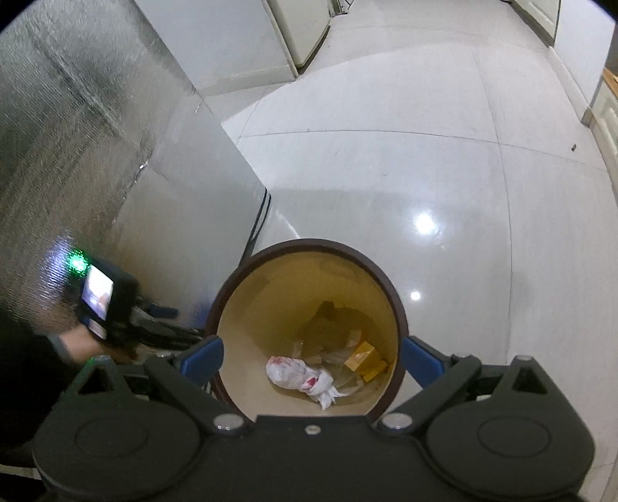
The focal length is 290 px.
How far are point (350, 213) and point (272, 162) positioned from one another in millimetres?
302

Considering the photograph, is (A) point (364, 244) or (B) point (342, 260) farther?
(A) point (364, 244)

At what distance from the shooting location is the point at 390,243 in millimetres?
608

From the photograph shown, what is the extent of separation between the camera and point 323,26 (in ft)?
3.198

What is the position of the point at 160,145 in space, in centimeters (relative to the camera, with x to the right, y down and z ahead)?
(-23.7, -18.6, 36.2)

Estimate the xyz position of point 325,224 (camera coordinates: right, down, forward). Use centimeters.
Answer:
(2.2, -10.2, 66.7)

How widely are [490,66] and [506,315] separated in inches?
36.80

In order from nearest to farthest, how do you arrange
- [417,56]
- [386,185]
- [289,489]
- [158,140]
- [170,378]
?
[289,489]
[170,378]
[158,140]
[386,185]
[417,56]

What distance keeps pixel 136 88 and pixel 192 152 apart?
0.162m

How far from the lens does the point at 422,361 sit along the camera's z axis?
0.110 meters

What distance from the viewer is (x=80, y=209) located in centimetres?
25.9

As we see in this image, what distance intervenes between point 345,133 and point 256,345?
62.7 centimetres

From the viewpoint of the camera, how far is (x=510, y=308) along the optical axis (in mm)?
487

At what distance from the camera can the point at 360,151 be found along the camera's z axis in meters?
0.719

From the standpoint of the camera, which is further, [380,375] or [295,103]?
[295,103]

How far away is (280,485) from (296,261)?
35.7 cm

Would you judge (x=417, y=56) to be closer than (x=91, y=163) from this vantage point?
No

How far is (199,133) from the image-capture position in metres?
0.437

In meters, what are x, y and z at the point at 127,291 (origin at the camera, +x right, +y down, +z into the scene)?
(-0.221, 0.028, 0.284)

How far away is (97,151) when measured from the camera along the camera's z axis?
0.263 meters

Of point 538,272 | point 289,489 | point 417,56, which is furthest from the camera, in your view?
point 417,56

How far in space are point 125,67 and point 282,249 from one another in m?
0.354

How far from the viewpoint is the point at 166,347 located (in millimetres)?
319
